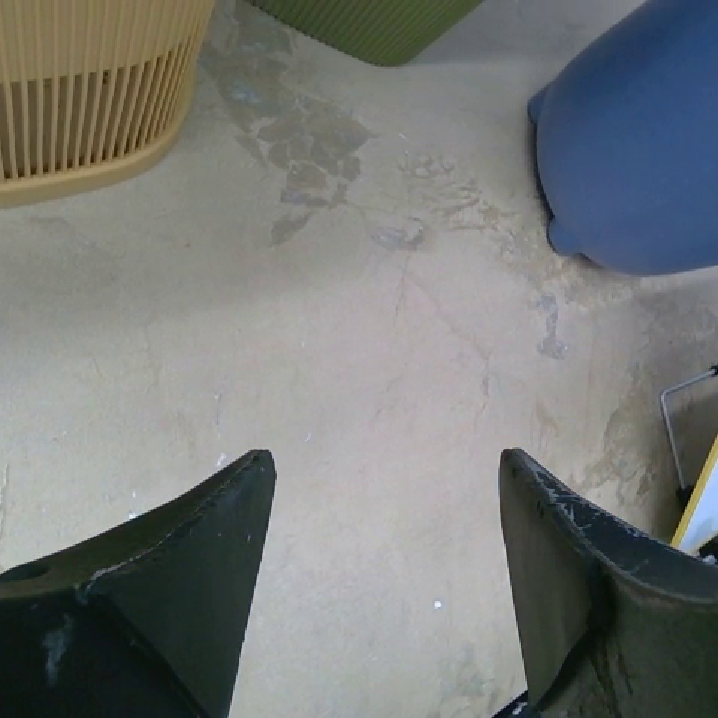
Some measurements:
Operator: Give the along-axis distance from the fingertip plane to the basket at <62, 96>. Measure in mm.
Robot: 158
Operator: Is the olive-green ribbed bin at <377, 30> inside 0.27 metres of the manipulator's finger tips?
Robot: nope
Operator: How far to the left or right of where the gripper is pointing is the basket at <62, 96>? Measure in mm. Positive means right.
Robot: -135
